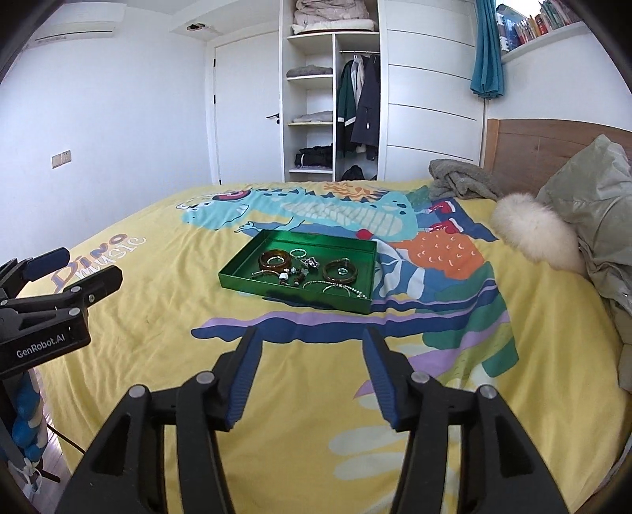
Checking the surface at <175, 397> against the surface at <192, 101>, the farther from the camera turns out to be the surface at <192, 101>.
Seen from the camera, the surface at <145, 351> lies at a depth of 13 in.
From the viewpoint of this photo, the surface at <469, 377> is 10 in away.
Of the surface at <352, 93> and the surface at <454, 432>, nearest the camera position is the surface at <454, 432>.
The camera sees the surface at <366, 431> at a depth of 9 in.
